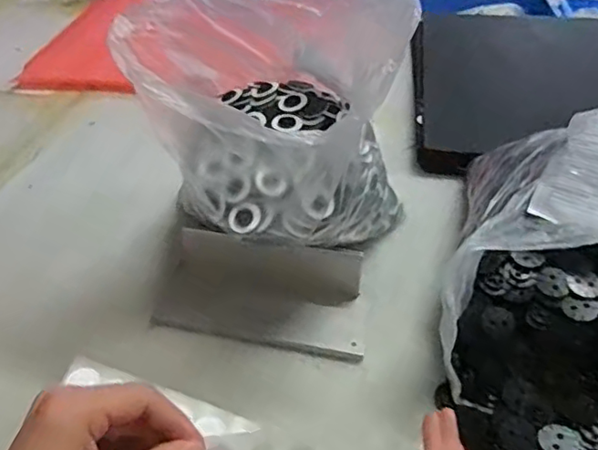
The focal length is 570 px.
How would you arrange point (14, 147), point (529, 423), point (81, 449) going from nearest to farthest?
1. point (81, 449)
2. point (529, 423)
3. point (14, 147)

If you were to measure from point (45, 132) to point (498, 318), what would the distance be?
0.638 metres

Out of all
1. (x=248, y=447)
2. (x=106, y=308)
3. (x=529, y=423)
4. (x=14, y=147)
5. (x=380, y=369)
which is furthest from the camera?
(x=14, y=147)

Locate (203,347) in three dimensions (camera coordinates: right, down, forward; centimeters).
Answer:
(-8.9, 11.2, 53.5)

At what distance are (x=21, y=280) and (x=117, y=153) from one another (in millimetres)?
239

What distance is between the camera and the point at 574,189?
0.488m

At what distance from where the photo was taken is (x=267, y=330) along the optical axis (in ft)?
1.772

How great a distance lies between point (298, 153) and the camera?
46.8 cm

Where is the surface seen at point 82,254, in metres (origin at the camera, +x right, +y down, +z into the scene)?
(-0.231, 0.031, 0.605)

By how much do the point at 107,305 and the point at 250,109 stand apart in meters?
0.237

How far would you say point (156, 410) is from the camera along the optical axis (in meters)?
0.311

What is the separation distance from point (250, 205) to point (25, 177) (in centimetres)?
37.7

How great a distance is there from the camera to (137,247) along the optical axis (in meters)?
0.614

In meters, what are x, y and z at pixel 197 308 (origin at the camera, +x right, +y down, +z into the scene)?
(-0.098, 0.078, 0.551)

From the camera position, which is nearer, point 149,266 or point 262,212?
point 262,212

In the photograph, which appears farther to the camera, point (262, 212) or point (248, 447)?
point (262, 212)

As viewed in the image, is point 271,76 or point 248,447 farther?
point 271,76

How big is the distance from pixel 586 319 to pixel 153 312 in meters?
0.375

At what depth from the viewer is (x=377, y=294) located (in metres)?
0.561

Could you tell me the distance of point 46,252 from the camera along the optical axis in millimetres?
606

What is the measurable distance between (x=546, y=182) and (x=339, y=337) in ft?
0.738

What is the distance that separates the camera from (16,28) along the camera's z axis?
1.163m

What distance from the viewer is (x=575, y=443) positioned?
44.1 cm
